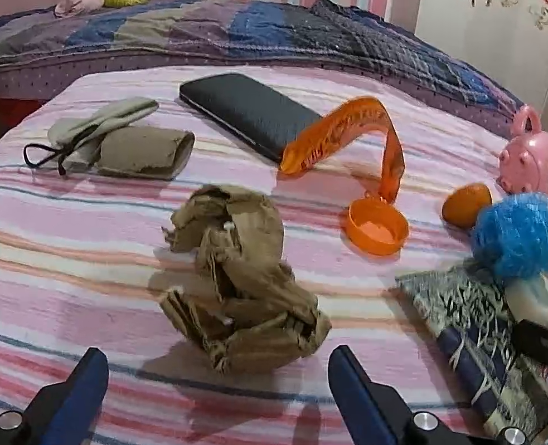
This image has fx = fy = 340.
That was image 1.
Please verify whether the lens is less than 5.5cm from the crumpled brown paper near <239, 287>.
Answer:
nope
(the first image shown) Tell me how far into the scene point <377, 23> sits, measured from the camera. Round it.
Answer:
roughly 180cm
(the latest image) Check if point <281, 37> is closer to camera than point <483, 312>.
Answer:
nope
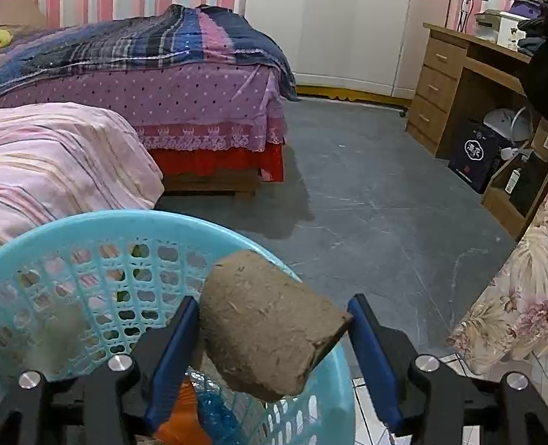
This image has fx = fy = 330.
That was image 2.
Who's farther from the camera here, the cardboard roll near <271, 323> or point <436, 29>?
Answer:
point <436, 29>
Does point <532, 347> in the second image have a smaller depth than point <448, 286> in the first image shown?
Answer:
nope
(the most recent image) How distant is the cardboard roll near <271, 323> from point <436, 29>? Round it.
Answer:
roughly 199cm
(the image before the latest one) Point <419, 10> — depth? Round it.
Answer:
roughly 173cm
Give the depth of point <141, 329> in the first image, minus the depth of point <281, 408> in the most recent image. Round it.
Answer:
-7cm
